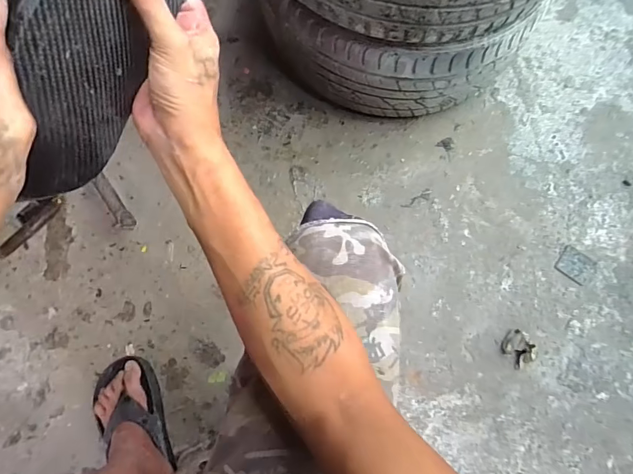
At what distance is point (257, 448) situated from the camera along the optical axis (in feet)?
1.270

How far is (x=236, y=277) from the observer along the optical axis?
0.970 ft

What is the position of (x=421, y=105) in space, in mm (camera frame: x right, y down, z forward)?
(217, -271, 798)

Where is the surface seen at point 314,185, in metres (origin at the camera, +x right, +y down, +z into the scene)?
(-0.003, -0.111, 0.843)

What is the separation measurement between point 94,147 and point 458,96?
0.733 m

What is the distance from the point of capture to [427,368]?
76.9 cm

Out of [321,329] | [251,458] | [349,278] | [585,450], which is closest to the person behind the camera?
[321,329]

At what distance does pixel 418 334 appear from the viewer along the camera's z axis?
0.782m

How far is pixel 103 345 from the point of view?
763mm

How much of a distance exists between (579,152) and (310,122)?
0.628 meters

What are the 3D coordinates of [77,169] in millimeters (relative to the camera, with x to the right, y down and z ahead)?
(-176, -50, 290)

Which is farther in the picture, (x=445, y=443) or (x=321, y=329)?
(x=445, y=443)

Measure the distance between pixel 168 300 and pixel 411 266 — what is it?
1.636 ft

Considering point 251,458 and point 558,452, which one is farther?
point 558,452

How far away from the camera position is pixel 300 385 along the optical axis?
29.6 centimetres

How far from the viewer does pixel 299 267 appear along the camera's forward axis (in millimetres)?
310

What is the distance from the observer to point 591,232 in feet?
2.783

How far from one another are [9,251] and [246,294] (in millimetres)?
746

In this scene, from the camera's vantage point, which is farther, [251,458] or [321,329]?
[251,458]

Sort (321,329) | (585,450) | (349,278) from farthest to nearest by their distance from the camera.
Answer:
(585,450)
(349,278)
(321,329)

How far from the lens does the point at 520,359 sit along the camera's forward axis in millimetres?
761

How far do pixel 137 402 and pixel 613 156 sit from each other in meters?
1.136

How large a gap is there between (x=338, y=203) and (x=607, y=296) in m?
0.600
